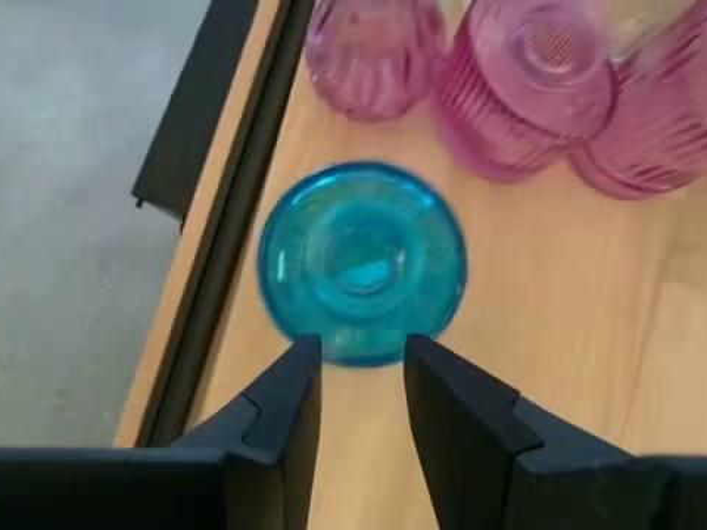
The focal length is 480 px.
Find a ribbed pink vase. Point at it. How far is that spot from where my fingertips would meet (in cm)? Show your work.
Where the fingertips would meet: pixel (360, 353), depth ≈ 11.0 cm
Ribbed pink vase: pixel (373, 37), depth ≈ 17.8 cm
Forward = object depth - fingertip depth = 17.8 - 11.0 = 6.8 cm
Right of the fingertips ≈ 1.1 cm
Down from the fingertips ≈ -10.6 cm
Distance = √(forward² + right² + down²) = √(6.8² + 1.1² + (-10.6)²) = 12.6 cm
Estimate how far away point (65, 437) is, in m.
1.09
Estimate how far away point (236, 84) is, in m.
0.28
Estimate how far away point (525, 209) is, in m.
0.23
